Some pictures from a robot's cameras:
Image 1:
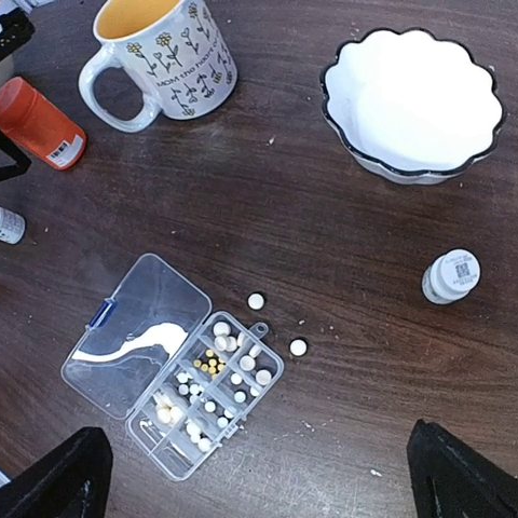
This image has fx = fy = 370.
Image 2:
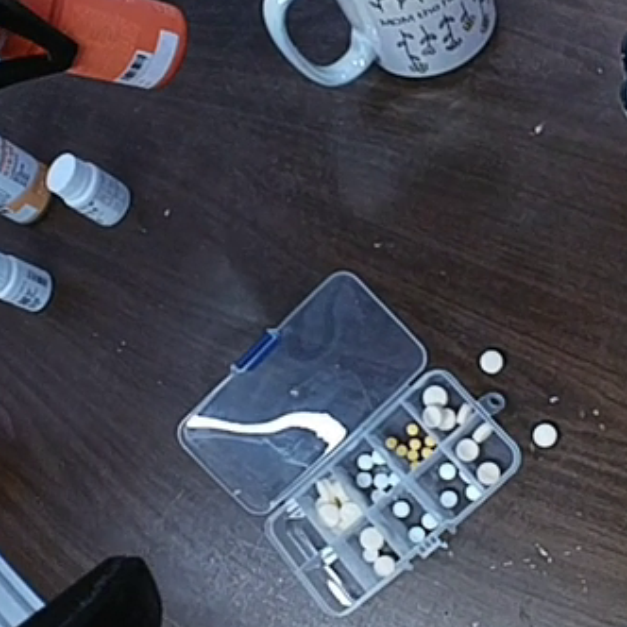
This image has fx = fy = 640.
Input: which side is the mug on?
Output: right
